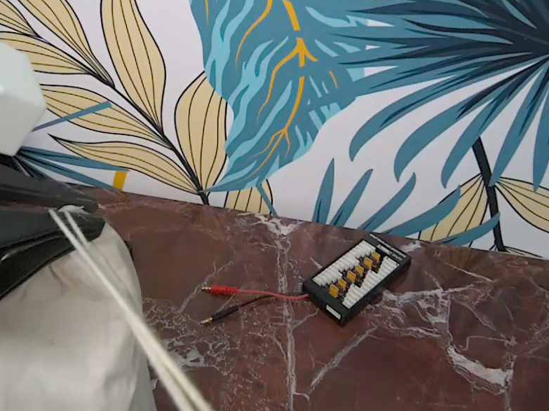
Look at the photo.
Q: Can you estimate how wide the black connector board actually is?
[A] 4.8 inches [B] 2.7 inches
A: B
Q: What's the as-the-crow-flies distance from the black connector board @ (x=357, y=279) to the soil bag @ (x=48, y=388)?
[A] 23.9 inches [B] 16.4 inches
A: B
